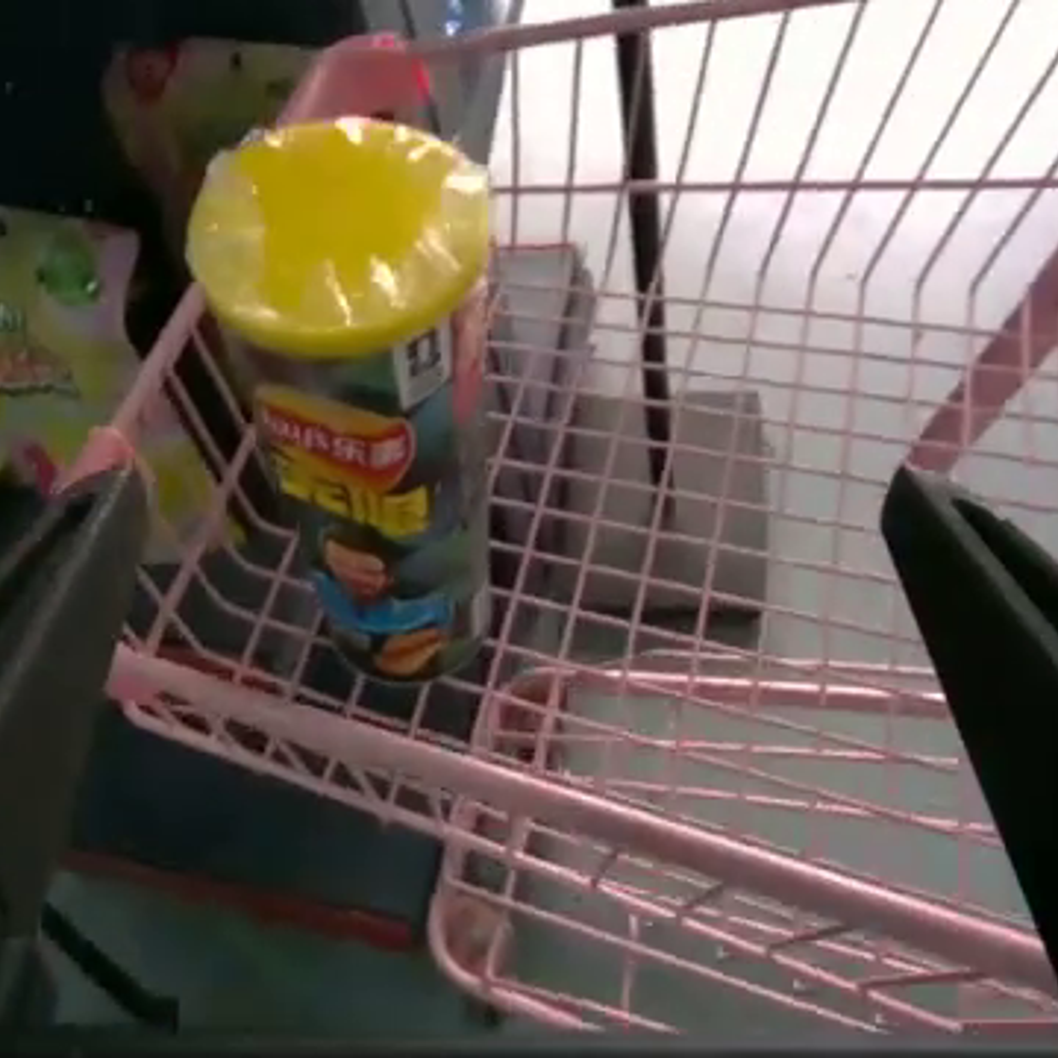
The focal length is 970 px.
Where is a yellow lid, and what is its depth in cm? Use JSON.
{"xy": [339, 230], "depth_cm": 21.4}
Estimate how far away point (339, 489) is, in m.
0.266
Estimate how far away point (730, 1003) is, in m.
0.812
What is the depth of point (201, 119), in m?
0.506
